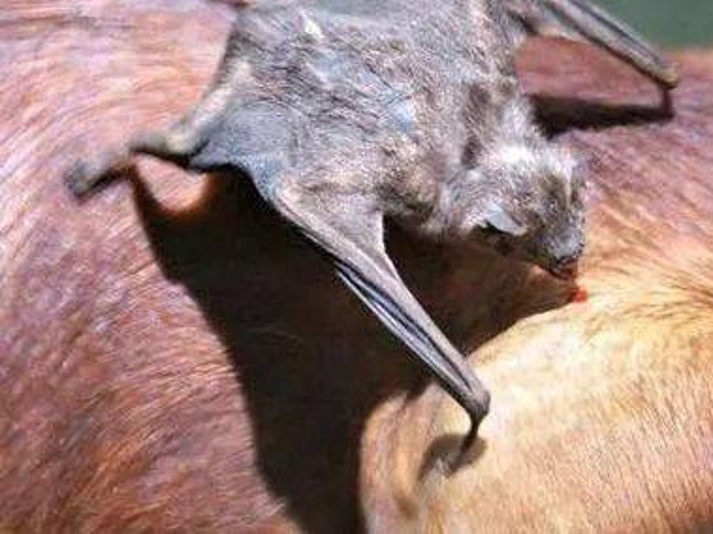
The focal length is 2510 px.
What is the distance between the camera and the vampire bat in inches? No need to be exact.

18

